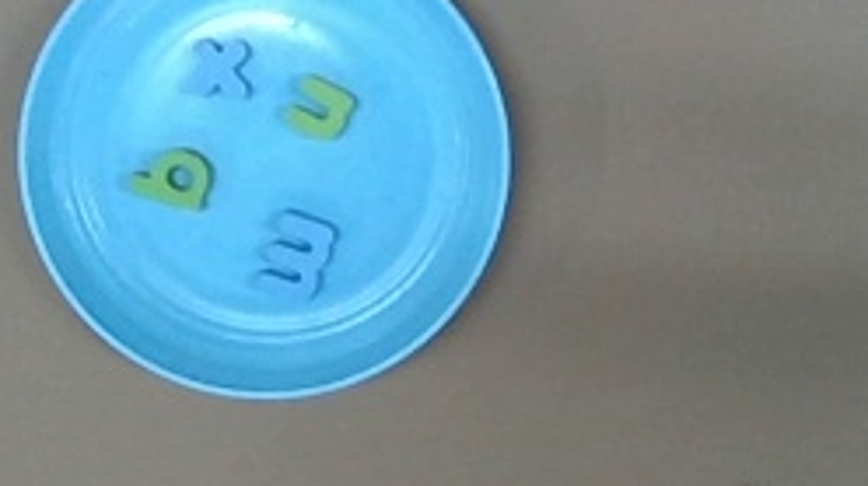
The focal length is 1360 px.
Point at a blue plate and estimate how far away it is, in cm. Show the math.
Position in the image: (260, 141)
Opposite edges: (19, 157), (509, 157)
Span in pixels = 509 - 19 = 490 px
True span ≈ 20.0 cm
Depth = focal length * true span / span in pixels = 1360 * 20.0 / 490 = 55.5 cm
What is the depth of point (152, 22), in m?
0.565
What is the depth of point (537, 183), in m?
0.578
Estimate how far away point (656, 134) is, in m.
0.576
